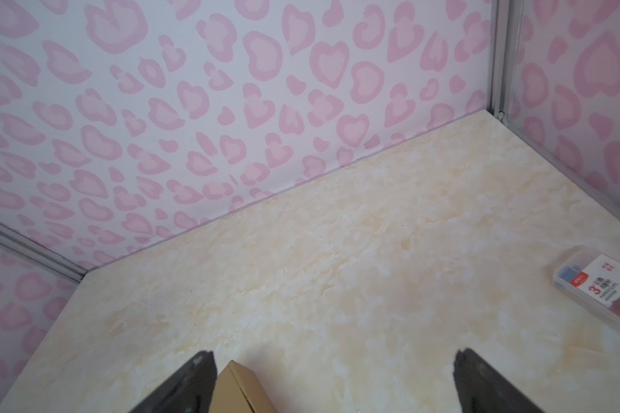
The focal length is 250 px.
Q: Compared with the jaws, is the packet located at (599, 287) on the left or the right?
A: right
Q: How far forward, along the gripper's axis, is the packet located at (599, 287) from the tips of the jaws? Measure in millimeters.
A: roughly 126 millimeters
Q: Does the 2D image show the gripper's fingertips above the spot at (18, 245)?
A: no
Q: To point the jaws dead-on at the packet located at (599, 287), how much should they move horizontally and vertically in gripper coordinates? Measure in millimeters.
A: right by 263 millimeters and down by 75 millimeters
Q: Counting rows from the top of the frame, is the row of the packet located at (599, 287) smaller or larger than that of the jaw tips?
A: smaller
